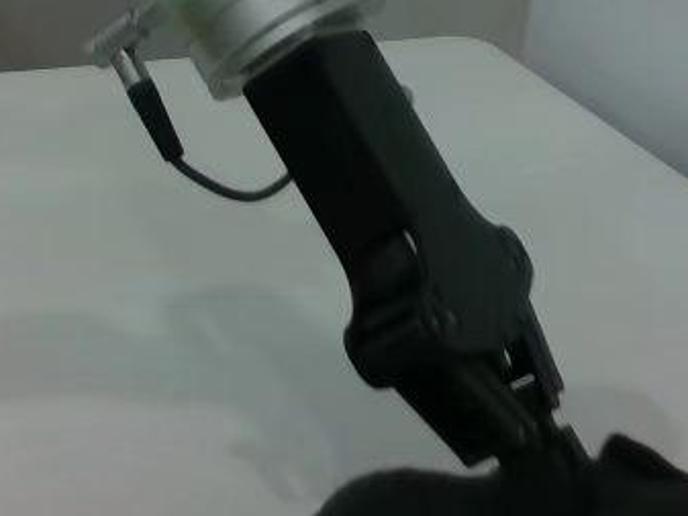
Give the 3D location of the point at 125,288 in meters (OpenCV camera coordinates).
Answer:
(-0.098, 0.014, 0.556)

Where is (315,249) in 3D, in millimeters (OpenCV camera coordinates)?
(-14, -4, 596)

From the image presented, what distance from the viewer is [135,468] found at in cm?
44.9

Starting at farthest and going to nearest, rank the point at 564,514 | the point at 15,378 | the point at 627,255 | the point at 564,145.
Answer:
the point at 564,145 > the point at 627,255 > the point at 15,378 > the point at 564,514

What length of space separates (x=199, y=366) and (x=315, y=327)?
0.190 ft

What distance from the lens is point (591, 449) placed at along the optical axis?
47.5 cm

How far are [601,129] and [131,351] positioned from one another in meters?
0.352

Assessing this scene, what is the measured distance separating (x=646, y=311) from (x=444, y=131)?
0.659 ft

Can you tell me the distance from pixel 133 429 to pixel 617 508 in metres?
0.224

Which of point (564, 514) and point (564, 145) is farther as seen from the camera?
point (564, 145)

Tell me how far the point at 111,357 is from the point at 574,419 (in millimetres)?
189

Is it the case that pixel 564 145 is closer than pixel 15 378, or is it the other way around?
pixel 15 378

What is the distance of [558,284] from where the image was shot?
22.93 inches

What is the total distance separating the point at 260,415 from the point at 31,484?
91mm

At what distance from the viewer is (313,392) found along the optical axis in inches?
19.52

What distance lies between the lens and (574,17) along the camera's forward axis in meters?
0.841

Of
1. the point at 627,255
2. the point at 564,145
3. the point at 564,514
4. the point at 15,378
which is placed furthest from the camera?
the point at 564,145

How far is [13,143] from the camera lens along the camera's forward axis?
0.675 metres

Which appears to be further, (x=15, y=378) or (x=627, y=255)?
(x=627, y=255)

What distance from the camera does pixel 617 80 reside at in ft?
2.639

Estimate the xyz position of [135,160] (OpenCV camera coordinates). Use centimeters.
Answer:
(-11.3, -5.3, 66.7)

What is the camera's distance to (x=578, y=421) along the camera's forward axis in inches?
19.31

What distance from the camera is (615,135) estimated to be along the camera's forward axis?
736mm
